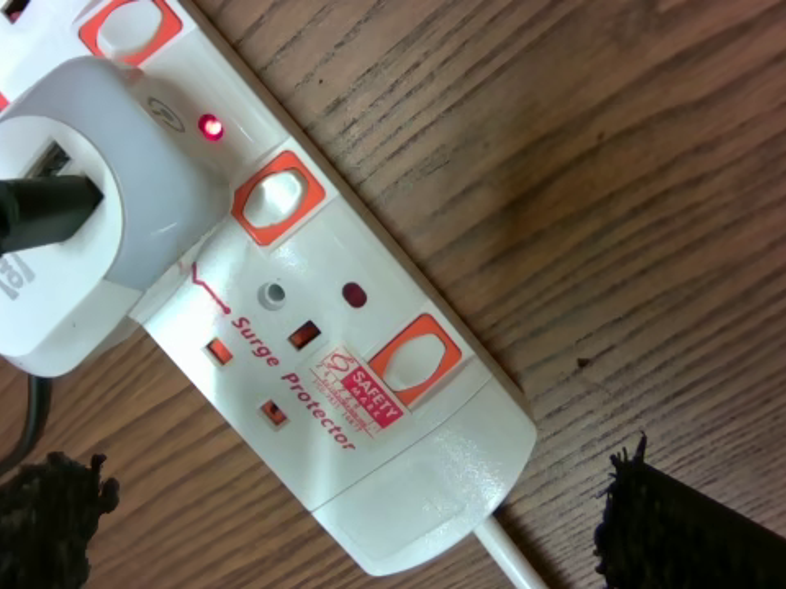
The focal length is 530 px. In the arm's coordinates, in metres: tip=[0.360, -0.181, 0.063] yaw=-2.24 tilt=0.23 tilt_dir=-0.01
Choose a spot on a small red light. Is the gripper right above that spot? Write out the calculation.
Small red light: at (213, 130)
Spot straight below the gripper: (381, 383)
Gap right in the image ≈ -0.042 m
Gap up in the image ≈ 0.063 m
Image right, in the arm's axes = (cos(yaw), sin(yaw)) = (cos(-2.24), sin(-2.24)) = (-0.620, -0.784)
Image up, in the arm's axes = (-sin(yaw), cos(yaw)) = (0.784, -0.620)
Move = gap right × image right + gap up × image up = -0.042 × (-0.620, -0.784) + 0.063 × (0.784, -0.620) = (0.075, -0.006) m
Goal = tip + move = (0.360, -0.181) + (0.075, -0.006) = (0.435, -0.187) m
Distance to move = √(0.075² + (-0.006)²) = 0.075 m
Lined up (within 0.02 m)? 0.075 ≥ 0.02, so no
